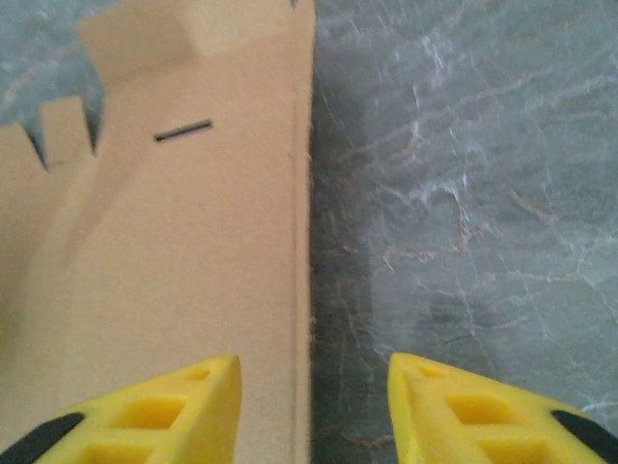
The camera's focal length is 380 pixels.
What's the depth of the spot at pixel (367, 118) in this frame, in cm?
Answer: 17.6 centimeters.
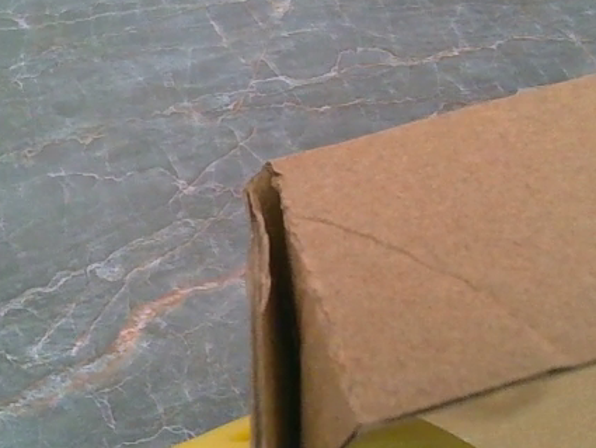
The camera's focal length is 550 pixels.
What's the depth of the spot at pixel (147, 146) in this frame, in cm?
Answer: 24.4 centimeters.
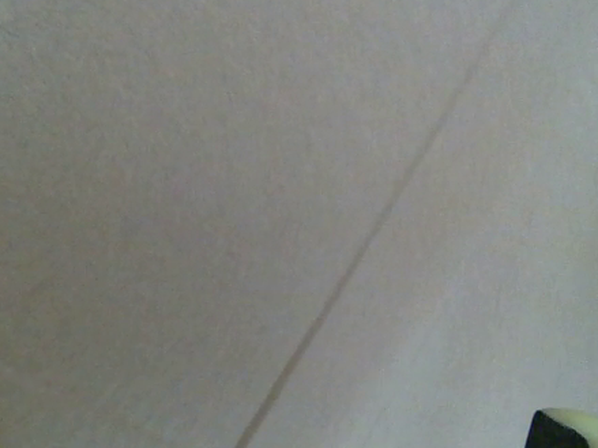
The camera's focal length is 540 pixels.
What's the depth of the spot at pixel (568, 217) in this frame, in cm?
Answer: 18.2 centimeters.
